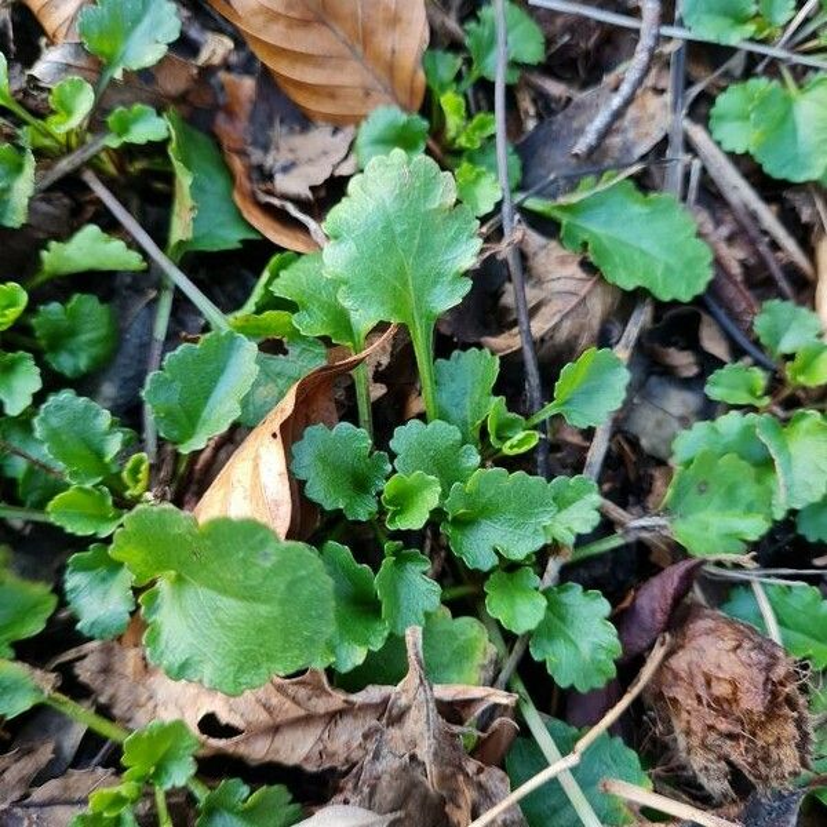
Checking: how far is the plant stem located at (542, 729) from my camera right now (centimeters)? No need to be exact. Around 24 centimeters.
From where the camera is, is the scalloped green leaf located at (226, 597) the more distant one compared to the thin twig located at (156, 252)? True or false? False.
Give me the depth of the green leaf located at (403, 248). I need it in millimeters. 242 millimeters.
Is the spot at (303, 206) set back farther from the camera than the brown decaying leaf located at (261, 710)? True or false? True.
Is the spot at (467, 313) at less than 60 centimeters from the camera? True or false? True.
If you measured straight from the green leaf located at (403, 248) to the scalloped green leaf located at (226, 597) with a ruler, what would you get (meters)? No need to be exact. The distance is about 0.07 meters.
